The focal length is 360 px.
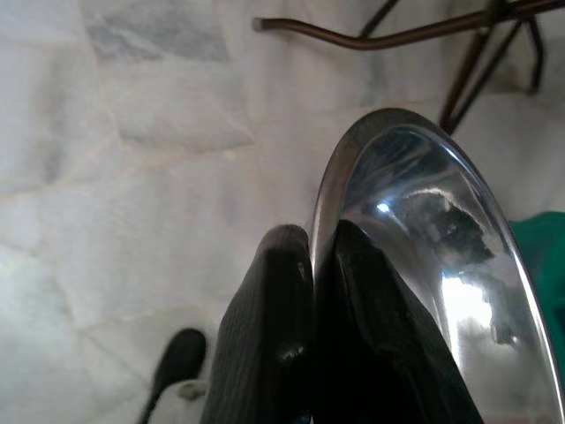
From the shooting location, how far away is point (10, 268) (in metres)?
0.585

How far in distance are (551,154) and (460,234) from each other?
0.967 metres

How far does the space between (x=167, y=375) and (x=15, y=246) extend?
1.082ft

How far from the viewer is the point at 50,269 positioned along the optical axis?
0.599 meters

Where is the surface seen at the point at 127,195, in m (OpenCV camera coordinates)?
(-0.287, -0.031, 0.648)

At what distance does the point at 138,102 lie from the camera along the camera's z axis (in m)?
0.680

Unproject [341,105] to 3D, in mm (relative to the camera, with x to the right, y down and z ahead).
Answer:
(125, -244, 817)

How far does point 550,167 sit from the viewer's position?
0.934 metres

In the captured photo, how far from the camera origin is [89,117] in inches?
25.70

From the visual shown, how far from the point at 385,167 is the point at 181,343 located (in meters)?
0.566

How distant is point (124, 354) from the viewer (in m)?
0.610

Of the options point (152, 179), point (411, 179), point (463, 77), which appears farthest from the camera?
point (152, 179)

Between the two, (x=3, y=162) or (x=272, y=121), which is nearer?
(x=3, y=162)

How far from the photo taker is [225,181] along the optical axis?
70.2 cm

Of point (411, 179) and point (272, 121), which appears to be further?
point (272, 121)

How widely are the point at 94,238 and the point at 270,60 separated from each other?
507mm

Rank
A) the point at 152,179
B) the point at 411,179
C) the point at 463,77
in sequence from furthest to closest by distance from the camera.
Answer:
the point at 152,179
the point at 463,77
the point at 411,179

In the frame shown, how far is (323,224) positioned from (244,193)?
63.2 centimetres

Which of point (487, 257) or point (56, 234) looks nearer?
point (487, 257)

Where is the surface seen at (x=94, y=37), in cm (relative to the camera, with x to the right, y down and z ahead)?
(-36.6, -33.4, 67.8)

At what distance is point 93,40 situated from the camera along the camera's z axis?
67.7 cm

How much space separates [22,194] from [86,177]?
10.2cm

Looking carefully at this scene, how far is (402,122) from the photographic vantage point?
0.458 feet
